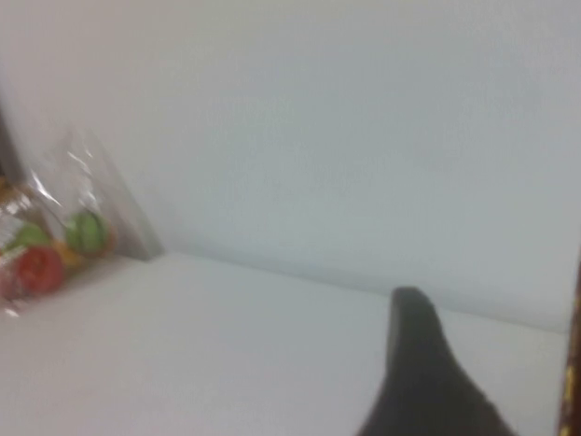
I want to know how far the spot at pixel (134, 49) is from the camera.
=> Looks like 659 mm.
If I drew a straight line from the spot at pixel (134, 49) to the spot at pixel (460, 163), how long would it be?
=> ~414 mm
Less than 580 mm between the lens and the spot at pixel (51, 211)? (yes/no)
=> No.
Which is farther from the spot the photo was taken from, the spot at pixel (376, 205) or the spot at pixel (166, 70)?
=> The spot at pixel (166, 70) is farther.
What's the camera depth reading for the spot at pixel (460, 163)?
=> Depth: 433 mm.
